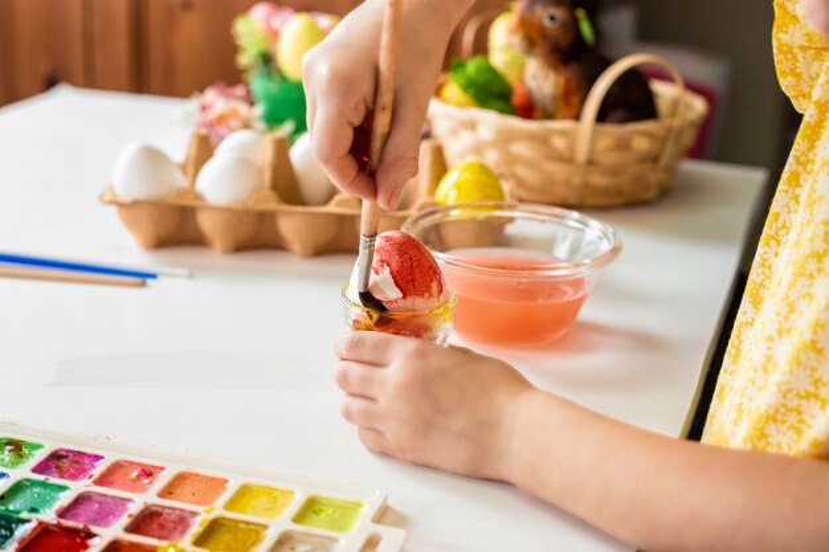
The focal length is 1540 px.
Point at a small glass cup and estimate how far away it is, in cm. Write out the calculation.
Position in the image: (403, 321)
Opposite edges: (343, 314), (450, 323)
Apparent size = sqrt((450 - 343)^2 + (323 - 314)^2) = 107 px
True size: about 5.6 cm
Distance = focal length * true size / apparent size = 1540 * 5.6 / 107 = 80.6 cm
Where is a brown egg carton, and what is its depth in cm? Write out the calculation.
Position in the image: (265, 209)
Opposite edges: (103, 201), (432, 199)
Apparent size = sqrt((432 - 103)^2 + (201 - 199)^2) = 329 px
True size: about 21.1 cm
Distance = focal length * true size / apparent size = 1540 * 21.1 / 329 = 98.8 cm
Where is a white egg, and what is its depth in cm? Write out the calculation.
Position in the image: (145, 174)
Opposite edges: (114, 168), (184, 179)
Apparent size = sqrt((184 - 114)^2 + (179 - 168)^2) = 71 px
True size: about 4.5 cm
Distance = focal length * true size / apparent size = 1540 * 4.5 / 71 = 97.6 cm
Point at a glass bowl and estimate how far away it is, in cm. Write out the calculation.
Position in the image: (517, 268)
Opposite edges: (403, 228), (596, 278)
Apparent size = sqrt((596 - 403)^2 + (278 - 228)^2) = 199 px
True size: about 11.6 cm
Distance = focal length * true size / apparent size = 1540 * 11.6 / 199 = 89.8 cm
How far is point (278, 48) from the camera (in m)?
1.232
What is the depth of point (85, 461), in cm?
73.8
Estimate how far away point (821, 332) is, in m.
0.724
